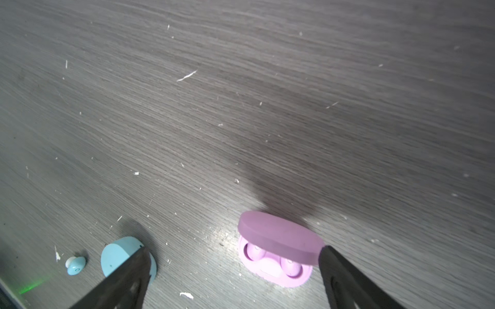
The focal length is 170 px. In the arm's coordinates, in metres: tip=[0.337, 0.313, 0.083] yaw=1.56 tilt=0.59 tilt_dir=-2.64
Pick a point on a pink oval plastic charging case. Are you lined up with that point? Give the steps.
Pink oval plastic charging case: pixel (279, 247)
Spot straight below the gripper: (248, 241)
Offset right in the image ≈ 0.020 m
Offset up in the image ≈ -0.002 m
Image right, in the arm's axes = (cos(yaw), sin(yaw)) = (cos(1.56), sin(1.56)) = (0.011, 1.000)
Image up, in the arm's axes = (-sin(yaw), cos(yaw)) = (-1.000, 0.011)
Move = offset right × image right + offset up × image up = 0.020 × (0.011, 1.000) + (-0.002) × (-1.000, 0.011) = (0.002, 0.020) m
Goal = tip + move = (0.337, 0.313) + (0.002, 0.020) = (0.339, 0.333) m
Distance to move = √(0.002² + 0.020²) = 0.02010 m
Lined up (within 0.02 m)? 0.02010 ≥ 0.02, so no
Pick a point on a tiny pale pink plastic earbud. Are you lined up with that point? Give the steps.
Tiny pale pink plastic earbud: pixel (291, 267)
Spot straight below the gripper: (248, 241)
Offset right in the image ≈ 0.026 m
Offset up in the image ≈ -0.025 m
Image right, in the arm's axes = (cos(yaw), sin(yaw)) = (cos(1.56), sin(1.56)) = (0.011, 1.000)
Image up, in the arm's axes = (-sin(yaw), cos(yaw)) = (-1.000, 0.011)
Move = offset right × image right + offset up × image up = 0.026 × (0.011, 1.000) + (-0.025) × (-1.000, 0.011) = (0.025, 0.026) m
Goal = tip + move = (0.337, 0.313) + (0.025, 0.026) = (0.362, 0.339) m
Distance to move = √(0.025² + 0.026²) = 0.036 m
Lined up (within 0.02 m)? 0.036 ≥ 0.02, so no
